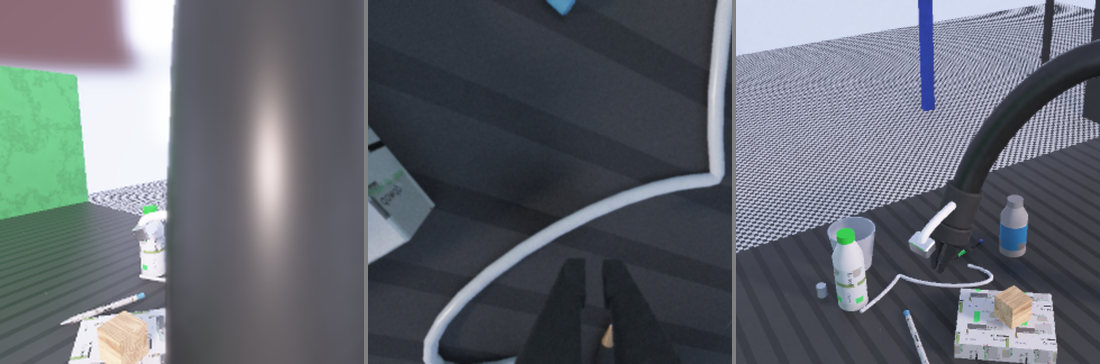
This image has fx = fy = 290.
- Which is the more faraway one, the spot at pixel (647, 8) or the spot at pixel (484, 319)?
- the spot at pixel (484, 319)
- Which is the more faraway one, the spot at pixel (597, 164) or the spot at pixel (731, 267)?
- the spot at pixel (731, 267)
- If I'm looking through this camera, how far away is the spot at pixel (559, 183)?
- approx. 13.4 cm
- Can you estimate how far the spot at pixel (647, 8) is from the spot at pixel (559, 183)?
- approx. 8.1 cm
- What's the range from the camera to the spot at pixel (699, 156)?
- approx. 13.6 cm
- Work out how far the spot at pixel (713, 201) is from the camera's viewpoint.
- approx. 14.5 cm
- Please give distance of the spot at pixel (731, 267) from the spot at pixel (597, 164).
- approx. 10.5 cm
